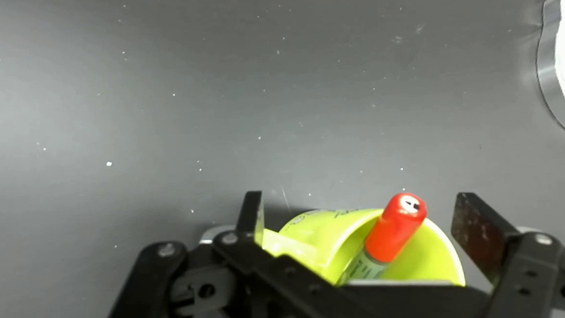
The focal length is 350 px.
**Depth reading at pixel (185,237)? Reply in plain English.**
About 9.4 in.

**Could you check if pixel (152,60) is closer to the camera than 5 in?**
No.

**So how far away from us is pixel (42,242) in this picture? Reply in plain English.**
Somewhere near 8.4 in.

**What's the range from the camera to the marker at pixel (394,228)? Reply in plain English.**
6.5 in from the camera.

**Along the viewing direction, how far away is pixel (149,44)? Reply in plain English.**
I'd say 9.8 in.

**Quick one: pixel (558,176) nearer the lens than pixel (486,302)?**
No.

